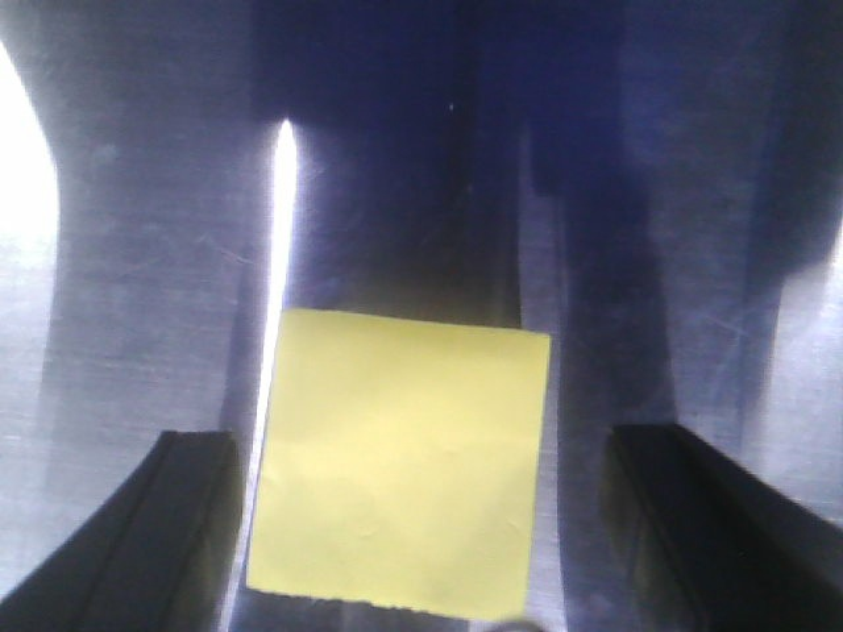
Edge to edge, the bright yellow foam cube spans 6.0 centimetres.
